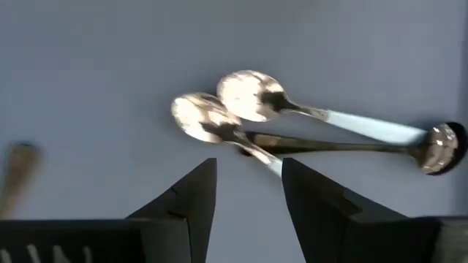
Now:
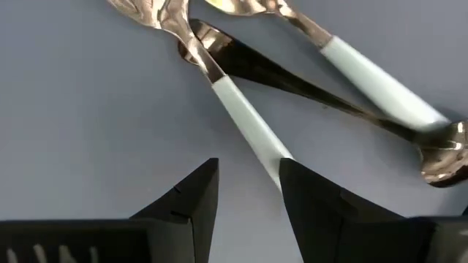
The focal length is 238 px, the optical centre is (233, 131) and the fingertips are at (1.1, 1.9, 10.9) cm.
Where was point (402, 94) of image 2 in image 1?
[387, 126]
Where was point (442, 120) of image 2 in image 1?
[421, 131]
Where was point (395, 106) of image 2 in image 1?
[385, 135]
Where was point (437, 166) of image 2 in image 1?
[433, 160]
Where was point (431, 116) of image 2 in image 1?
[411, 132]
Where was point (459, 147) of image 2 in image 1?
[441, 142]
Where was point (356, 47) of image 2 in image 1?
[345, 109]
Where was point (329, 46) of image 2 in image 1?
[328, 118]
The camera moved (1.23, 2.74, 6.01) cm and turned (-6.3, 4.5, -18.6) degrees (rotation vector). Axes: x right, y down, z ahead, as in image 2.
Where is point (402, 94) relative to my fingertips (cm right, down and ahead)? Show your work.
In image 1: (387, 126)
Lens distortion: small
Corrected for the turn = (387, 126) rotated by (6.3, -4.5, 18.6) degrees = (360, 145)
Parallax in y = 145 − 94 = 51 px
Pixels from centre = 145 − 131 = 14 px
Depth = (focal length × move down − pixels from centre × move ahead) / parallax = (238 × 2.74 − 14 × 6.01) / 51 = (652.12 − 84.14) / 51 = 567.98 / 51 = 11.1 cm
Right of the camera = (x − centre x) × depth / focal length = (402 − 233) × 11.1 / 238 = 7.9 cm
Down from the camera = (y − centre y) × depth / focal length = (94 − 131) × 11.1 / 238 = -1.7 cm
Offset = (right, down, depth) − fingertips = (7.9, -1.7, 11.1) − (1.1, 1.9, 10.9) = (6.8, -3.6, 0.2) cm
Is that point where the fingertips would close? no
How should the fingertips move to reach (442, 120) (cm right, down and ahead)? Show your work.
In image 1: (421, 131)
Lens distortion: small
Corrected for the turn = (421, 131) rotated by (6.3, -4.5, 18.6) degrees = (386, 159)
Parallax in x = 386 − 442 = -56 px
Pixels from centre = 386 − 233 = 153 px
Depth = (focal length × move right − pixels from centre × move ahead) / parallax = (238 × 1.23 − 153 × 6.01) / (-56) = (292.74 − 919.53) / (-56) = -626.79 / (-56) = 11.2 cm
Right of the camera ≈ 10.0 cm
Down from the camera ≈ -0.6 cm
Offset = (right, down, depth) − fingertips = (10.0, -0.6, 11.2) − (1.1, 1.9, 10.9) = (8.9, -2.5, 0.3) cm
Is that point where the fingertips would close? no
